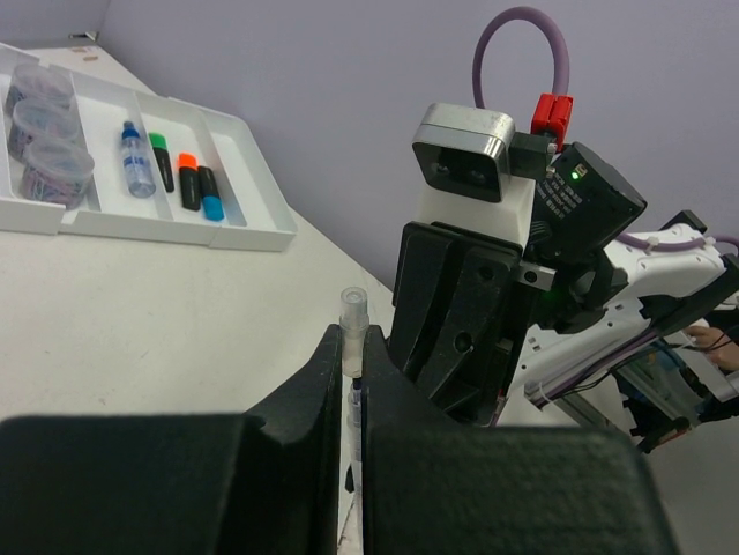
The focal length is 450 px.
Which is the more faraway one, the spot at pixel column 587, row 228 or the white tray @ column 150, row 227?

The white tray @ column 150, row 227.

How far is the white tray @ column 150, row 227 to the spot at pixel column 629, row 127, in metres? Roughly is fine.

0.66 m.

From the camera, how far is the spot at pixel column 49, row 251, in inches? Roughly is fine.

18 in.

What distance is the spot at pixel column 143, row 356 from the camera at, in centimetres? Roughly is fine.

45 cm.

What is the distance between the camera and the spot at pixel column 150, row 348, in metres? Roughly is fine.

0.46 m.

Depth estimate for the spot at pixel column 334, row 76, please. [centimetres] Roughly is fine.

71 cm.

